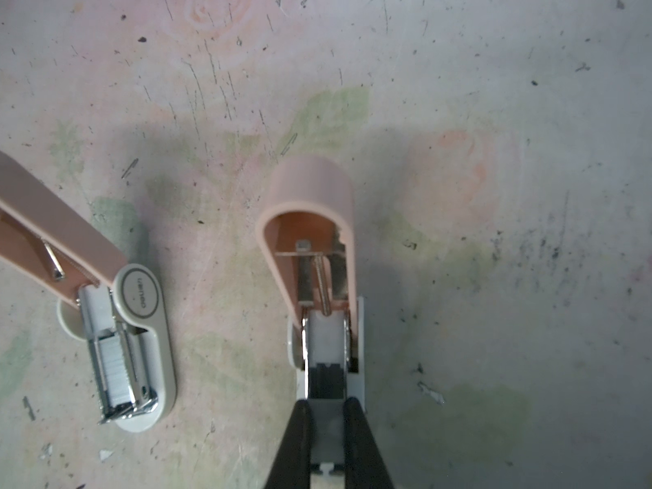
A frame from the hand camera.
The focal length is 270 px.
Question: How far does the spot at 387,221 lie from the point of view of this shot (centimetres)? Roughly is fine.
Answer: 12

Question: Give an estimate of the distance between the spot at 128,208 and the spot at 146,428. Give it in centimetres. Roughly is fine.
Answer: 10

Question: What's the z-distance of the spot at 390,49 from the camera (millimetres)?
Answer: 138

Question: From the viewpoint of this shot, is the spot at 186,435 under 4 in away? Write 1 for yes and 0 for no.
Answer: 0

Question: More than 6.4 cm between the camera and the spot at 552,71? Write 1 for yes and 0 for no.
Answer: 1

